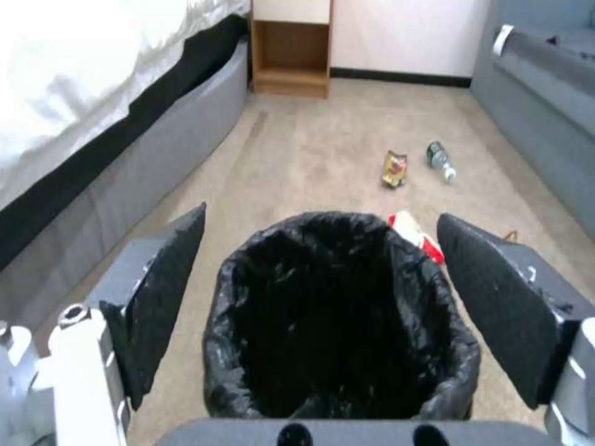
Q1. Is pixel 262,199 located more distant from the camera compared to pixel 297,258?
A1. yes

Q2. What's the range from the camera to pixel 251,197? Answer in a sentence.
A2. Pixel 251,197 has a depth from the camera of 966 mm.

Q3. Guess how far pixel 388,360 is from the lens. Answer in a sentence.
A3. The distance from the camera to pixel 388,360 is 419 mm.

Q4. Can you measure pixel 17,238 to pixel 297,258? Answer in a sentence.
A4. Measured in 3D, the distance from pixel 17,238 to pixel 297,258 is 438 mm.

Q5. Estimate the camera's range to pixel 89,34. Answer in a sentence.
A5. From the look of it, pixel 89,34 is 520 mm from the camera.

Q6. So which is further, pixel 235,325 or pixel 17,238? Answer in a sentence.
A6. Of pixel 235,325 and pixel 17,238, the one with the larger depth is pixel 17,238.

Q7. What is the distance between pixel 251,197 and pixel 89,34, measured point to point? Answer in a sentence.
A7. Between pixel 251,197 and pixel 89,34, the distance is 528 mm.

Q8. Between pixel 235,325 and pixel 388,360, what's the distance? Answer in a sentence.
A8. The 3D distance between pixel 235,325 and pixel 388,360 comes to 221 mm.

